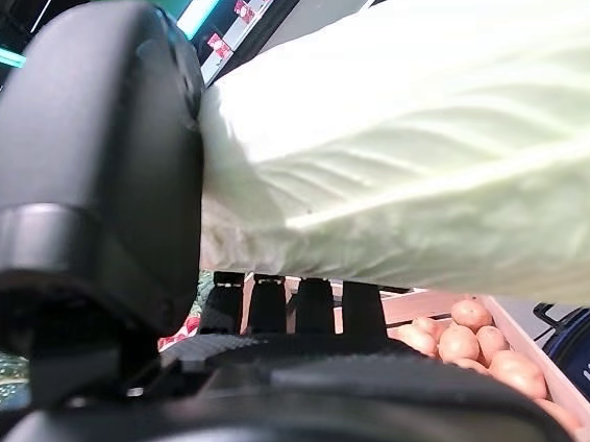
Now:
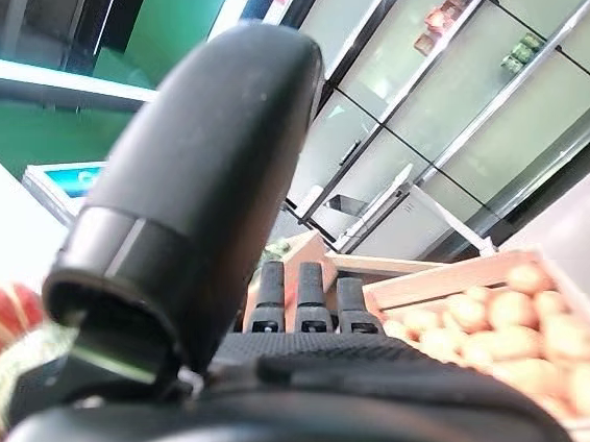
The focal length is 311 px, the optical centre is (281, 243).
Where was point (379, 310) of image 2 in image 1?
hidden
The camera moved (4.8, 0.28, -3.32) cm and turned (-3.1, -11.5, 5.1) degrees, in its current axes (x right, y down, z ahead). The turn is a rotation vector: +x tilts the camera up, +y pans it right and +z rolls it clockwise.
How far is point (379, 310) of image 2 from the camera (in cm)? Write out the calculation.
In image 1: hidden, so can't triangulate
Estimated depth: about 73.7 cm
